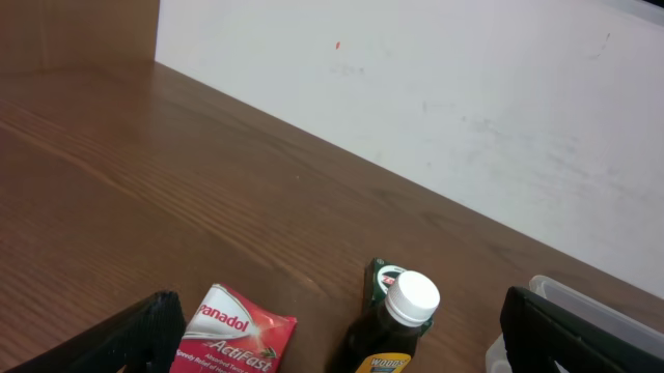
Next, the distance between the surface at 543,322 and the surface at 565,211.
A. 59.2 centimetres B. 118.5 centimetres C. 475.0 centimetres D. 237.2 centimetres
A. 59.2 centimetres
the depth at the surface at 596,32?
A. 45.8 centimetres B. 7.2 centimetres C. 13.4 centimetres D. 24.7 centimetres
A. 45.8 centimetres
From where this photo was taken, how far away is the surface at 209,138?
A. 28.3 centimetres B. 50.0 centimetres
B. 50.0 centimetres
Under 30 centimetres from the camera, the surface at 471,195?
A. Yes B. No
B. No
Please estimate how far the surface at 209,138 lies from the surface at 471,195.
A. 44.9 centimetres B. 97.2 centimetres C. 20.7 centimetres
A. 44.9 centimetres
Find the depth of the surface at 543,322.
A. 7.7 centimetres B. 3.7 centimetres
A. 7.7 centimetres
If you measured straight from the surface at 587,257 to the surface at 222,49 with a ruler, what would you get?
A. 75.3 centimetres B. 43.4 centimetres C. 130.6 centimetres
A. 75.3 centimetres
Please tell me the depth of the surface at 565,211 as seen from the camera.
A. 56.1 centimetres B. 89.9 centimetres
A. 56.1 centimetres
